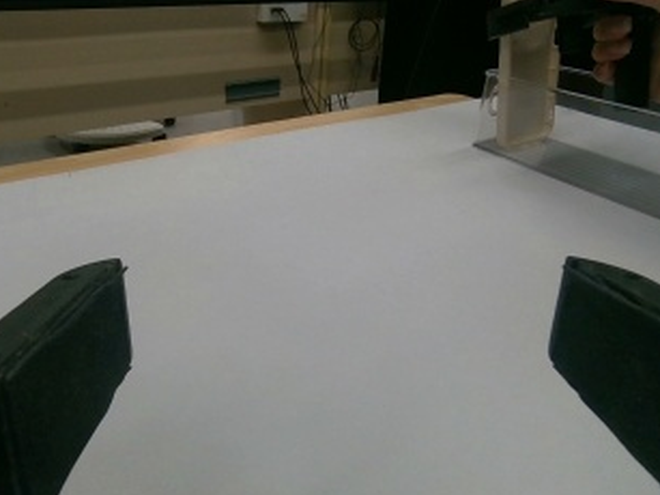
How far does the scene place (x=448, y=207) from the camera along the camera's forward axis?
0.369 metres

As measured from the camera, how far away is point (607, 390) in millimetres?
86

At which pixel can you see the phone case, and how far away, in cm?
(527,78), 45.8 cm

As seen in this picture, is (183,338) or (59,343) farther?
(183,338)

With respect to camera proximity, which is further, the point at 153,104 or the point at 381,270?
the point at 153,104

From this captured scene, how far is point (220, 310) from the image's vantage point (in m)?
0.245

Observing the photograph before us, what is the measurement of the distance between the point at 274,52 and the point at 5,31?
2.573ft

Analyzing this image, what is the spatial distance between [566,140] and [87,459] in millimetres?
472

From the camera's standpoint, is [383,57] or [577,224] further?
[383,57]

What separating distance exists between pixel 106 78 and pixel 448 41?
1027mm

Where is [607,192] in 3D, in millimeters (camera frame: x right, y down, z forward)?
(230, -46, 408)

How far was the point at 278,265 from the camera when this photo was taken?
28.5cm

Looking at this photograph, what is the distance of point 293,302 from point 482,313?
103mm

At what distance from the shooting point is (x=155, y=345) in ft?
0.719

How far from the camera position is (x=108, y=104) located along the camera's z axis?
1.335 m

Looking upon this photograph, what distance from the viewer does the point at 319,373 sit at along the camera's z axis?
0.700 ft

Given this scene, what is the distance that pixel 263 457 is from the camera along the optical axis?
17.5 centimetres

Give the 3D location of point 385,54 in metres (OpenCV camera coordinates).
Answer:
(0.183, -0.643, 1.581)
